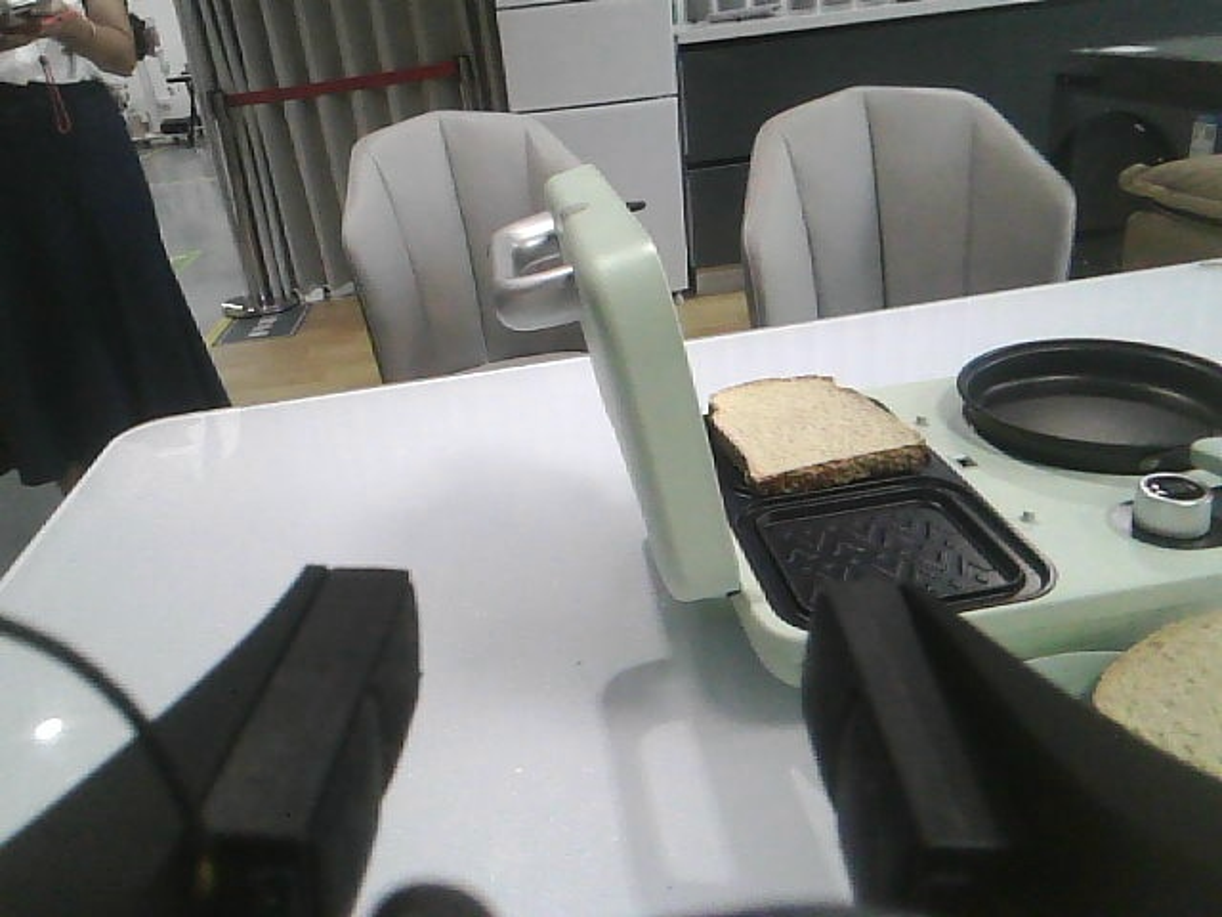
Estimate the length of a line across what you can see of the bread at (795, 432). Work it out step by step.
Actual span ≈ 10.8 cm
Edges: (723, 446), (891, 415)
Apparent span = √((891 - 723)² + (446 - 415)²) = 171 px
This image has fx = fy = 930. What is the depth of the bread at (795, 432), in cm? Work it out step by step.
Distance = focal length · actual span / apparent span = 930 · 10.8 / 171 = 58.7 cm
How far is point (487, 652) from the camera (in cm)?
53.1
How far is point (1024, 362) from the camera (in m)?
0.65
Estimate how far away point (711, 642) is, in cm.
51.5
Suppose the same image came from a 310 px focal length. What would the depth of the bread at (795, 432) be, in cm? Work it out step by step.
Distance = focal length · actual span / apparent span = 310 · 10.8 / 171 = 19.6 cm
